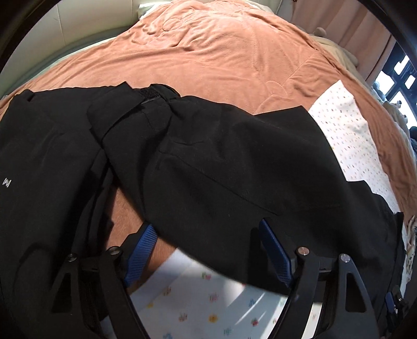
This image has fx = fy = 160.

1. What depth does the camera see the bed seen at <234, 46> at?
~26.1 centimeters.
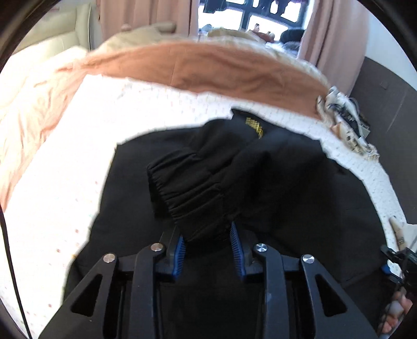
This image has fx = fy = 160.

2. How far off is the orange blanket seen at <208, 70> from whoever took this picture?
~41.6 centimeters.
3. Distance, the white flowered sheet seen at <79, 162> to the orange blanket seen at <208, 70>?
~42.5 centimeters.
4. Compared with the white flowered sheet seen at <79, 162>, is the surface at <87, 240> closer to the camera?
Yes.
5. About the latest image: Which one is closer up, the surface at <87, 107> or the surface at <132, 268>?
The surface at <132, 268>.
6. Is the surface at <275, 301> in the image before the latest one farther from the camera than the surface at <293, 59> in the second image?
No.
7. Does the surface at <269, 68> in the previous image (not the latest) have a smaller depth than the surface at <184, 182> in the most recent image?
No.
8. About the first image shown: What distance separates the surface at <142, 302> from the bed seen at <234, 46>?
~42.1 centimeters.
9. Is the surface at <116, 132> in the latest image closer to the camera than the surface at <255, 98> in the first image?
No.
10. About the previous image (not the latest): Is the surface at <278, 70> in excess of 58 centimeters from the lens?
No.
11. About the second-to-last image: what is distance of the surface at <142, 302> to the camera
~7.9 centimeters.
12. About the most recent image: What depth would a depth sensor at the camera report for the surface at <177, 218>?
~10.7 centimeters.
